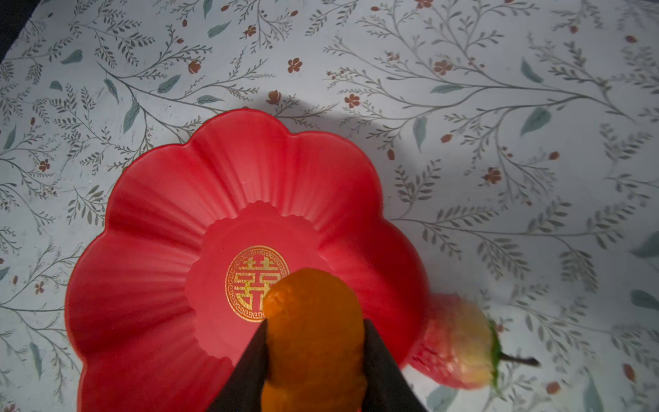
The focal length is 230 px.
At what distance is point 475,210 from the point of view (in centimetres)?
19.2

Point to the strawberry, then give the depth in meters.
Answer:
(457, 342), 0.133 meters

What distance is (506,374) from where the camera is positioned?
16.8 centimetres

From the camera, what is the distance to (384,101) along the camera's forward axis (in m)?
0.223

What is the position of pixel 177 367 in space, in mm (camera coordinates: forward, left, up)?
(186, 112, -126)

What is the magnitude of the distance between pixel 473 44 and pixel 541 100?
0.077 metres

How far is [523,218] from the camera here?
0.610ft

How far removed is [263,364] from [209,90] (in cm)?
26.2

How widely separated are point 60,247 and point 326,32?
351 millimetres

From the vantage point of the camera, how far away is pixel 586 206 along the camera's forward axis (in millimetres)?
181

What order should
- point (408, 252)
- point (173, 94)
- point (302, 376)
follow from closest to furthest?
point (302, 376) → point (408, 252) → point (173, 94)

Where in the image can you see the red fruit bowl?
(149,250)

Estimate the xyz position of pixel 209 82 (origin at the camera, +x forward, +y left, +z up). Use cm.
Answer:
(25.6, 12.0, 12.3)

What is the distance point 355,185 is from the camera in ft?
0.554

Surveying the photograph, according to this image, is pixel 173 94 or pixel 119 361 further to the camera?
pixel 173 94

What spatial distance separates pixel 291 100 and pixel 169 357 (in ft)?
0.787

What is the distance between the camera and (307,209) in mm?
203

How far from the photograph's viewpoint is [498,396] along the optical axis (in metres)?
0.166

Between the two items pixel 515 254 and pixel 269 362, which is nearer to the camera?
pixel 269 362

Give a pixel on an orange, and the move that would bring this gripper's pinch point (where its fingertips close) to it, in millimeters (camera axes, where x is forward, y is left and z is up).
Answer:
(313,342), offset (-20, 0, 8)
